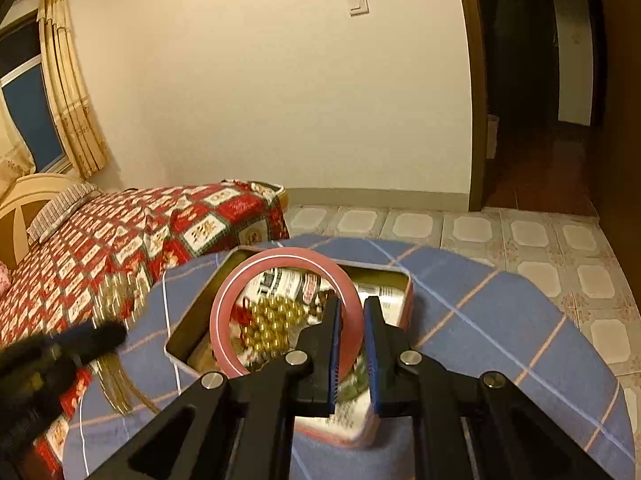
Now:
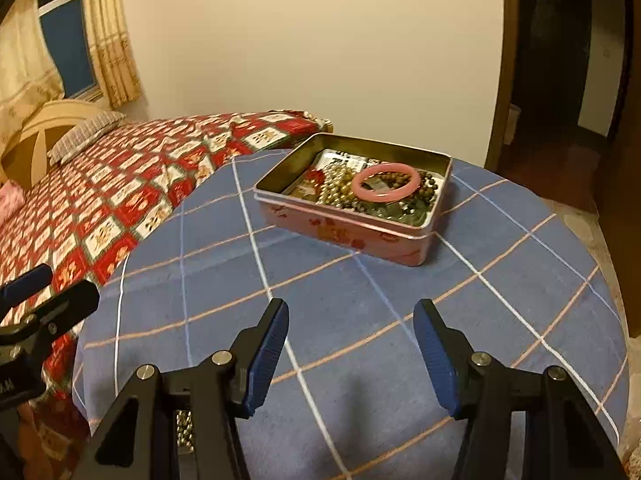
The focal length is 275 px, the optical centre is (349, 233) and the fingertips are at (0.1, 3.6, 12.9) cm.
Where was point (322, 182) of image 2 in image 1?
[246, 324]
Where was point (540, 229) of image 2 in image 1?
[540, 361]
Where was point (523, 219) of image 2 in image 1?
[518, 349]
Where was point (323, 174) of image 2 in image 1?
[247, 312]
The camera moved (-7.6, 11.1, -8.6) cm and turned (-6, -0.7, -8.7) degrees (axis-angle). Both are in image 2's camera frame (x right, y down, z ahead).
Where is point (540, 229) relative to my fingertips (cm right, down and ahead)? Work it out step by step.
In image 1: (540, 361)
Lens distortion: too large to triangulate
Depth ≈ 26.3 cm
Right of the camera ≈ 22.2 cm
Down from the camera ≈ -0.4 cm
From the fingertips = (right, down, depth) - fingertips = (22.2, -0.4, 26.3) - (0.1, 3.6, 12.9) = (22.1, -4.0, 13.4) cm
Between the fingers? no
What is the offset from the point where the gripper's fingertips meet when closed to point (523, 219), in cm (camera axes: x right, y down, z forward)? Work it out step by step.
In image 1: (518, 349)
Lens distortion: too large to triangulate
Depth ≈ 27.9 cm
Right of the camera ≈ 20.7 cm
Down from the camera ≈ -1.6 cm
From the fingertips = (right, down, depth) - fingertips = (20.7, -1.6, 27.9) - (0.1, 3.6, 12.9) = (20.6, -5.2, 15.0) cm
Between the fingers? no
